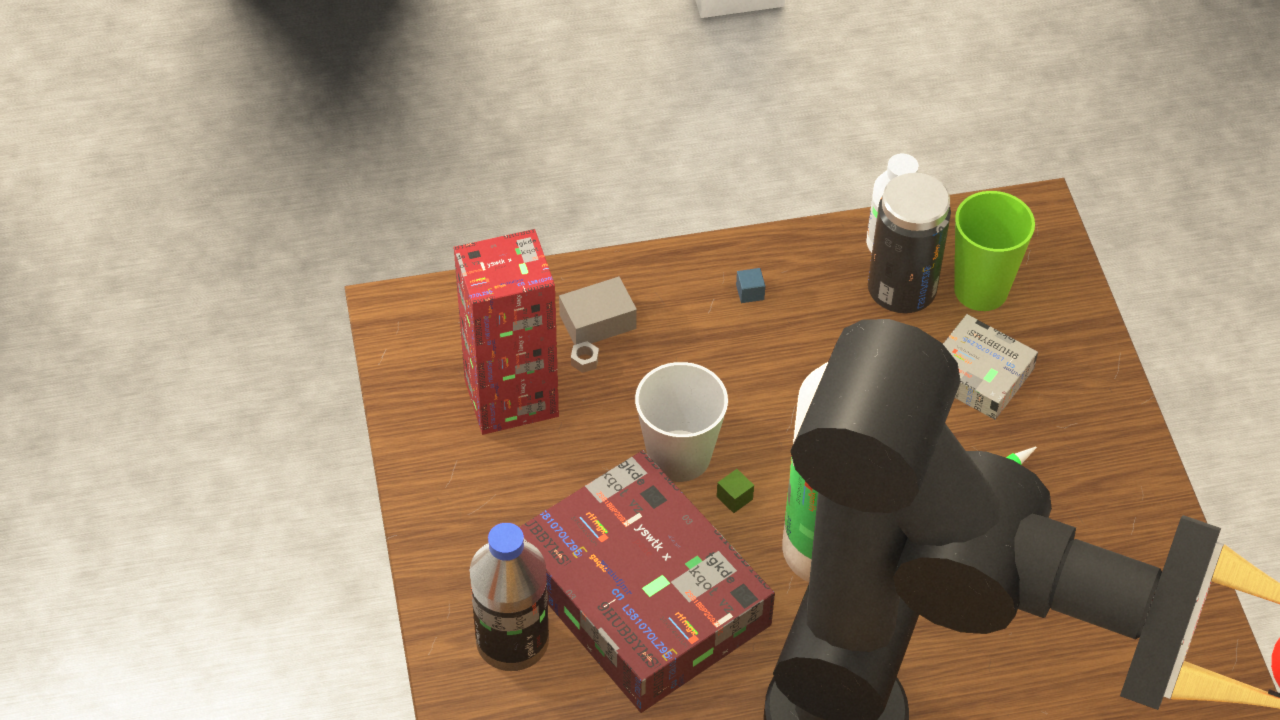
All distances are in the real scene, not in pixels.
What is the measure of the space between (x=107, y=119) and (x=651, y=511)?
1831mm

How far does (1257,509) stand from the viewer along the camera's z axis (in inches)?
128.82

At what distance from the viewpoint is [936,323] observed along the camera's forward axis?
236.0 cm

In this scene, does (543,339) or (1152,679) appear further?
(543,339)

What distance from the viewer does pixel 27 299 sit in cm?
347.2

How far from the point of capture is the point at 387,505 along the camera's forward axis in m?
2.222

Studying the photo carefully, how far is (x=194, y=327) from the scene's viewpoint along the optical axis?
3444mm

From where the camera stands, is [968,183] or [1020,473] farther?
[968,183]

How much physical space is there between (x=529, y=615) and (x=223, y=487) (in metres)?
1.320

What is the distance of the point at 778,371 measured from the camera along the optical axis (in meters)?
2.321

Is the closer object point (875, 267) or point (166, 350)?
point (875, 267)

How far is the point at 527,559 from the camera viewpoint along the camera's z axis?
2.018 metres

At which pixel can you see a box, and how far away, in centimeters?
[508,330], 215.3 centimeters

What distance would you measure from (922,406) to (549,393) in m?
0.643

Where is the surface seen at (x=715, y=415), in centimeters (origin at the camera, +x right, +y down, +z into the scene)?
(7.1, 5.3, 222.2)

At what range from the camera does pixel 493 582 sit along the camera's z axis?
6.613ft

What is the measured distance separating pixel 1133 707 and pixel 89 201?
2.041m

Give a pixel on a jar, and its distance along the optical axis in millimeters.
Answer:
[909, 242], 2271 millimeters

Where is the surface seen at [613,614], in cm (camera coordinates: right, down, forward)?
(-2.4, 22.6, 208.5)
